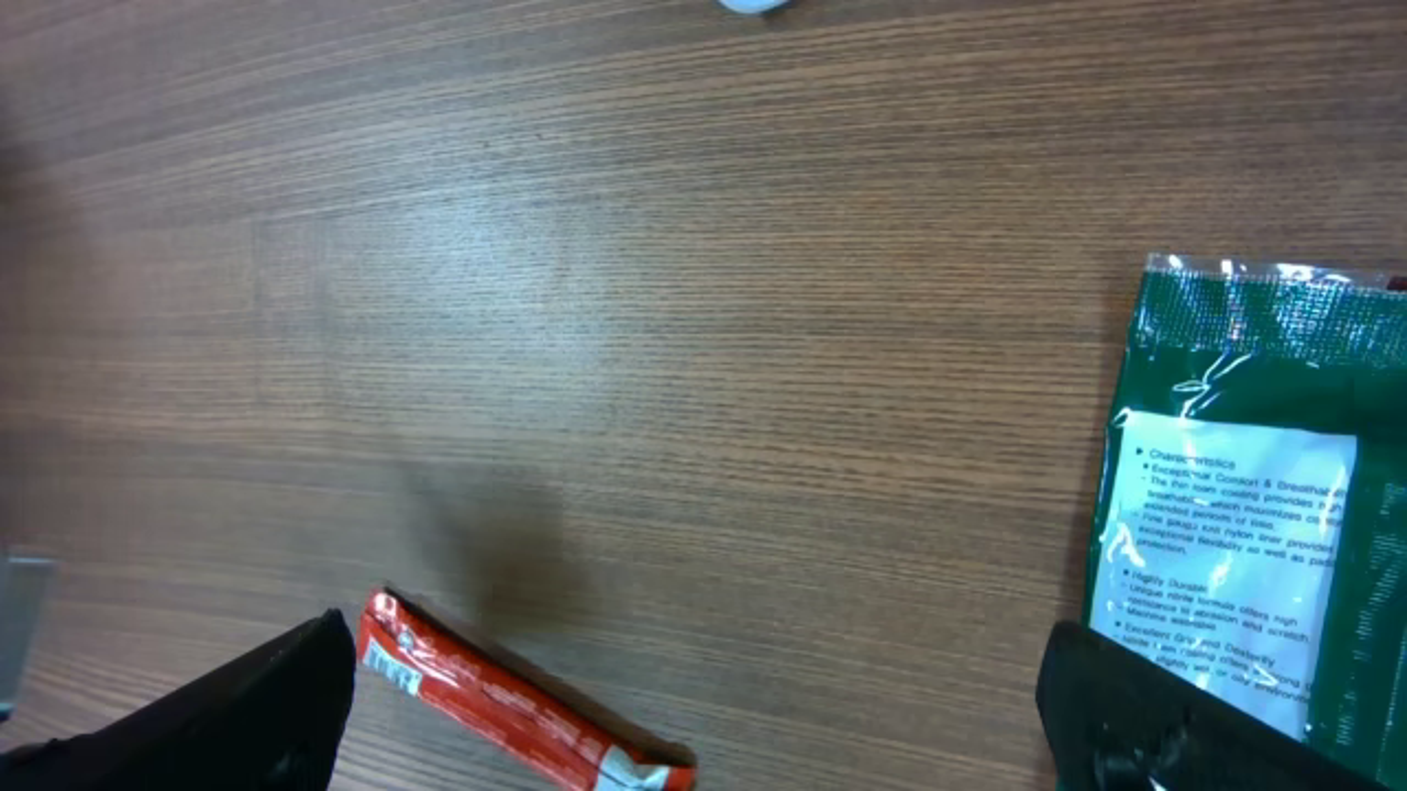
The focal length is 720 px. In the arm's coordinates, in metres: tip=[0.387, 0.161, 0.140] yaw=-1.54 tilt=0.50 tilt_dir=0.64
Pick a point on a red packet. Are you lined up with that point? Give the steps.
Red packet: at (423, 655)
Going straight down, the gripper lands at: (832, 487)
Gap right in the picture ≈ -0.163 m
Gap up in the picture ≈ -0.078 m
Picture right, in the arm's axes = (cos(yaw), sin(yaw)) = (cos(-1.54), sin(-1.54)) = (0.031, -1.000)
Picture up, in the arm's axes = (-sin(yaw), cos(yaw)) = (1.000, 0.031)
Move = gap right × picture right + gap up × picture up = -0.163 × (0.031, -1.000) + (-0.078) × (1.000, 0.031) = (-0.083, 0.161) m
Goal = tip + move = (0.387, 0.161) + (-0.083, 0.161) = (0.304, 0.322) m
Distance to move = √((-0.083)² + 0.161²) = 0.181 m
Lined up (within 0.02 m)? 0.181 ≥ 0.02, so no
